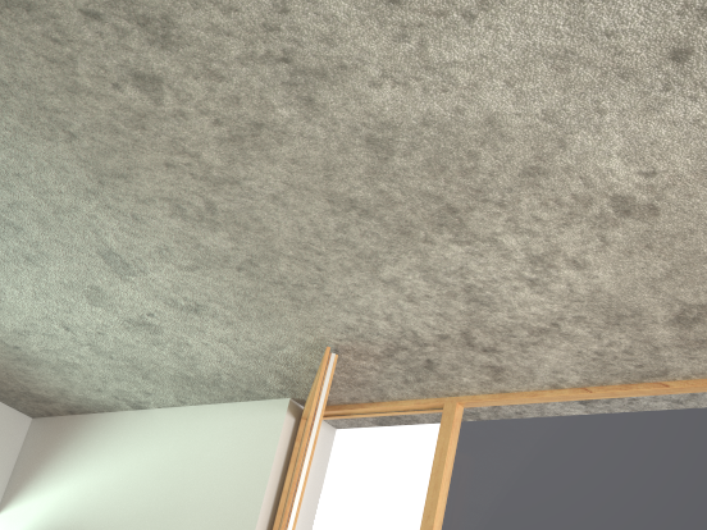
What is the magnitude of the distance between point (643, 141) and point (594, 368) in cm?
177

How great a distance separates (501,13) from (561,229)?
1153 mm

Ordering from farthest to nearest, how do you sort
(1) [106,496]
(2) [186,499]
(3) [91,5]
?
(1) [106,496] → (2) [186,499] → (3) [91,5]

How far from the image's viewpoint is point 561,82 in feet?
11.2

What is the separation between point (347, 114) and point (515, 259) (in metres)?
1.00

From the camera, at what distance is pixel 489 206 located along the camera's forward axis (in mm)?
4117

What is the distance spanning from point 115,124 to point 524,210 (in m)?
1.51

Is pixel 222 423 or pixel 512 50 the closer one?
pixel 512 50

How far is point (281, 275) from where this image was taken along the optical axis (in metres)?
4.98

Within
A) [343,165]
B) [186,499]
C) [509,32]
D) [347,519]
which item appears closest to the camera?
[509,32]

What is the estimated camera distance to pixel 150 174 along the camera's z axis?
4458 mm

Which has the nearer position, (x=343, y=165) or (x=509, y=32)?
(x=509, y=32)

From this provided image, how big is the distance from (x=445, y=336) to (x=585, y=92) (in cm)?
194

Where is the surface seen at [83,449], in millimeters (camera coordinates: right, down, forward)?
(-1636, 1130, 7085)

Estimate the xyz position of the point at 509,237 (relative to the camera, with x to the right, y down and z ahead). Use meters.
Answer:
(0.59, -0.10, 4.27)

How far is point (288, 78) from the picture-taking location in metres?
3.72

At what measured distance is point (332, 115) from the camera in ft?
12.6

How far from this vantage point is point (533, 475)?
17.3 feet

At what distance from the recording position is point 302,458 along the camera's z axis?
5244 mm

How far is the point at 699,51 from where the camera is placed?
3157 millimetres

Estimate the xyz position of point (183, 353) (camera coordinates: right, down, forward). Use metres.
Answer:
(-0.88, 0.47, 6.02)

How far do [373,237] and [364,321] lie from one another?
79 centimetres

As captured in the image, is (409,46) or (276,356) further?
(276,356)
